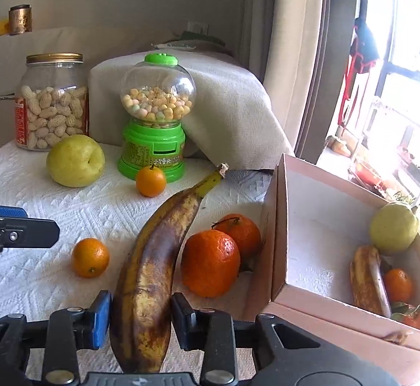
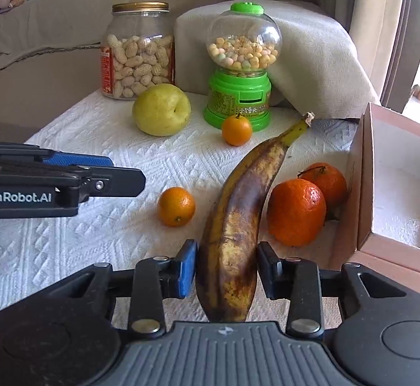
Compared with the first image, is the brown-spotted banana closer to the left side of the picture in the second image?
no
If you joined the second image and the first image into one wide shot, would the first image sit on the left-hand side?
no
